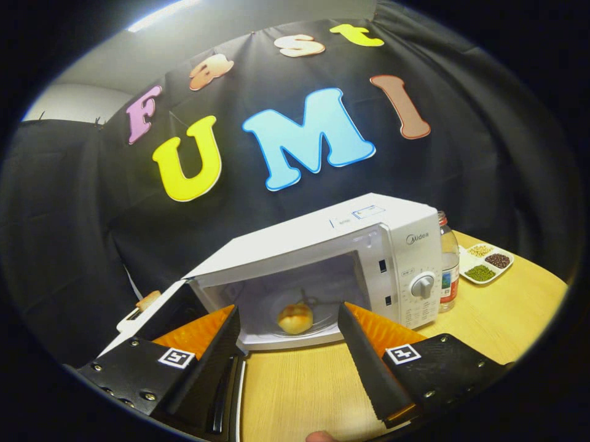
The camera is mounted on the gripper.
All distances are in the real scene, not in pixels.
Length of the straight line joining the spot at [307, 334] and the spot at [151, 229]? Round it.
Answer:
72 centimeters
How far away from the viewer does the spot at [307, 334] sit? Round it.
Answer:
29 centimeters
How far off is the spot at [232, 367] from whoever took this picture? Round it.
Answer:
24 centimeters
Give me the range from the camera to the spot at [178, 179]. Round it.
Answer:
63 centimeters
